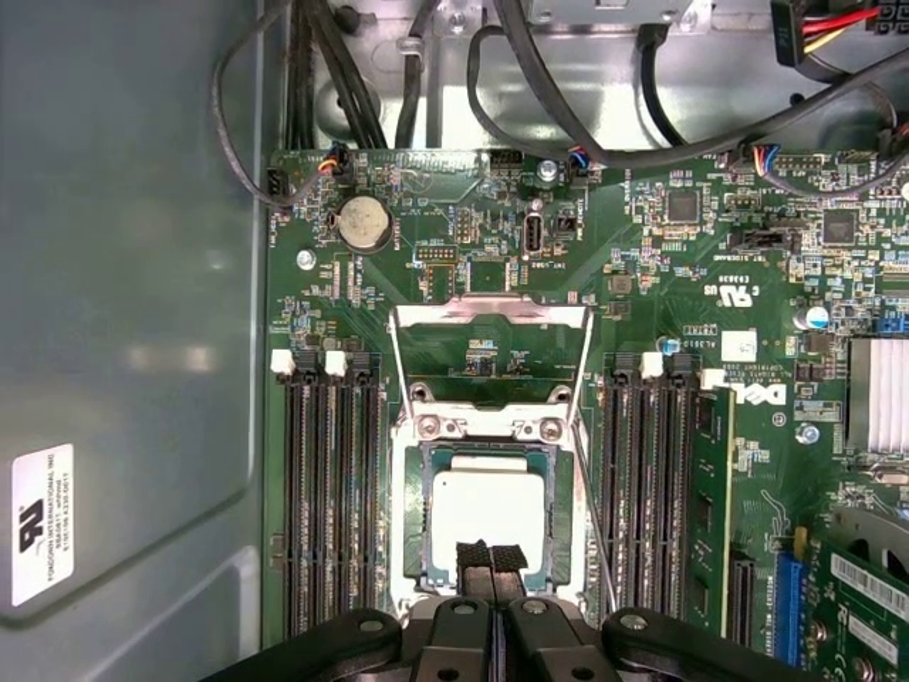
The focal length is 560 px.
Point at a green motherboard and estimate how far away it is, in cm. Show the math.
Location: (702, 299)
Opposite edges: (266, 407), (856, 418)
Apparent size = √((856 - 266)² + (418 - 407)²) = 590 px
Real size ≈ 22.6 cm
Distance = focal length · real size / apparent size = 560 · 22.6 / 590 = 21.5 cm
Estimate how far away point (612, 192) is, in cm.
21.6
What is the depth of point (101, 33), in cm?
13.1
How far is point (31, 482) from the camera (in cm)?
11.4
